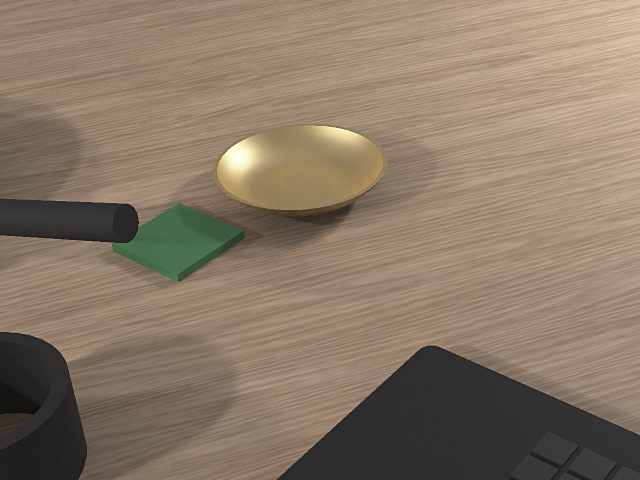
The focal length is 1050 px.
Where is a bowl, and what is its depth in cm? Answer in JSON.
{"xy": [300, 169], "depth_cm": 73.8}
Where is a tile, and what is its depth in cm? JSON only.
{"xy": [179, 242], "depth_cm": 66.5}
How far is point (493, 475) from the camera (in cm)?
47.6
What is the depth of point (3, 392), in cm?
54.0
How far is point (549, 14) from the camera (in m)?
0.962
